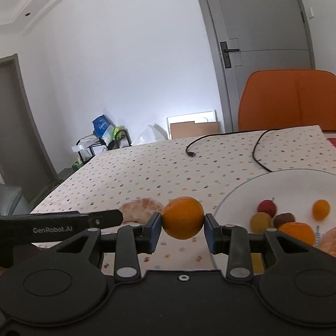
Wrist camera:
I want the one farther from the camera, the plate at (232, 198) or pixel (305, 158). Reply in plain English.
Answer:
I'd go with pixel (305, 158).
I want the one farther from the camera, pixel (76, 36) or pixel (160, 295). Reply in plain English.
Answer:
I'd go with pixel (76, 36).
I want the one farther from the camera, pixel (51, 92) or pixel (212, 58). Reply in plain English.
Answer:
I'd go with pixel (51, 92).
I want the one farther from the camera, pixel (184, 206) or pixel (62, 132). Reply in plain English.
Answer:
I'd go with pixel (62, 132).
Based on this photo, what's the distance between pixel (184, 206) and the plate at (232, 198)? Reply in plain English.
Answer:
They're about 4.3 in apart.
